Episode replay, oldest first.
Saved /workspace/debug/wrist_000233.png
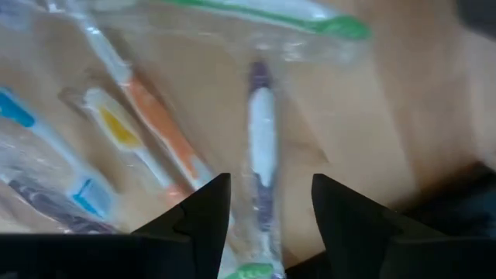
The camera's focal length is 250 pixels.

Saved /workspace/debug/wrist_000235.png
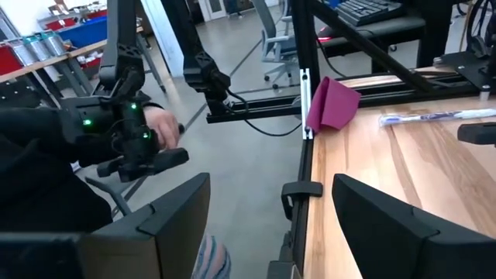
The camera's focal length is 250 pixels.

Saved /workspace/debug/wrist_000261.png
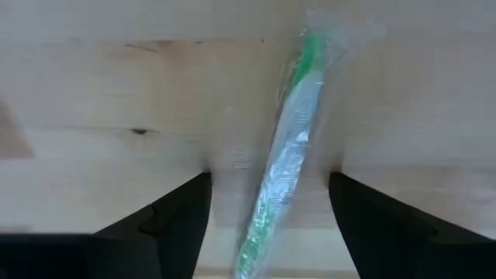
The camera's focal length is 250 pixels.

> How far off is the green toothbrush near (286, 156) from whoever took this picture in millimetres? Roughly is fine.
81 mm
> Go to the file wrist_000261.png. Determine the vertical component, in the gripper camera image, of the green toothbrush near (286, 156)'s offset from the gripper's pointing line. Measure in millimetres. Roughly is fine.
up 22 mm
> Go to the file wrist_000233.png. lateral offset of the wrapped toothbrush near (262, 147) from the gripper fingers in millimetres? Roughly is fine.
left 3 mm
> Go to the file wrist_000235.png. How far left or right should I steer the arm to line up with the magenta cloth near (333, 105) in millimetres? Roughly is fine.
right 155 mm
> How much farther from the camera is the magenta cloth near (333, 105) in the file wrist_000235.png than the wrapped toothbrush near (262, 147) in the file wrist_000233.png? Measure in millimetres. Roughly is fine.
349 mm
